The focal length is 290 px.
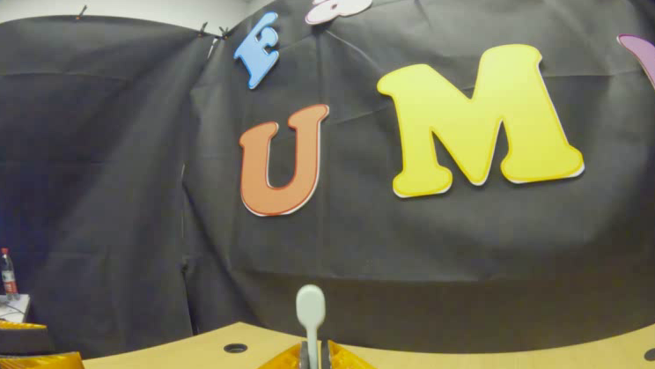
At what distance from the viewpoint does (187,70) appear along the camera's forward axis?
111.7 cm

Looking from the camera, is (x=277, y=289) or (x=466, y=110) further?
(x=277, y=289)

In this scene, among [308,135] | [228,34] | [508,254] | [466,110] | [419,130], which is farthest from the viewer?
[228,34]

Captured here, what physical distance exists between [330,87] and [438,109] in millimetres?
320

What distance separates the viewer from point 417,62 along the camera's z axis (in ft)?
1.868

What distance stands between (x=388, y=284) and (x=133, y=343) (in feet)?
2.779

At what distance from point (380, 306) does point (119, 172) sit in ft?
3.119

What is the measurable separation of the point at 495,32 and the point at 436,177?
0.430 metres

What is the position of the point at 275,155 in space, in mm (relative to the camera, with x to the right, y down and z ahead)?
(-144, -94, 781)

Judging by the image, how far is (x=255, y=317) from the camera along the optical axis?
676 millimetres

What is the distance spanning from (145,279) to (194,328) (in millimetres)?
277

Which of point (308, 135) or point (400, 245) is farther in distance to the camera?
point (308, 135)

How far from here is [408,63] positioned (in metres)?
0.585

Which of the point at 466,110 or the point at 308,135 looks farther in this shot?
the point at 308,135

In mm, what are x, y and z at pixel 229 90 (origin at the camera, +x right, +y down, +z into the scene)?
(-387, -441, 1031)

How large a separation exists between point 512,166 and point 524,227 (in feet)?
0.385

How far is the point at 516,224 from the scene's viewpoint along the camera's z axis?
38.1cm

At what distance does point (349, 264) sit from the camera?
54.8cm

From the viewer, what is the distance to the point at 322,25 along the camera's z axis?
797 mm

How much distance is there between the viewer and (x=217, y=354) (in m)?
0.484

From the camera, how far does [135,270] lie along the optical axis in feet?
2.372

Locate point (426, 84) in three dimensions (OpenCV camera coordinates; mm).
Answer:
(210, -249, 543)

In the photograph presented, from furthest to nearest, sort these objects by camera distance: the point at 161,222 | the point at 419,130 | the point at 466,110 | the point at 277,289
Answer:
the point at 161,222 > the point at 277,289 > the point at 419,130 > the point at 466,110
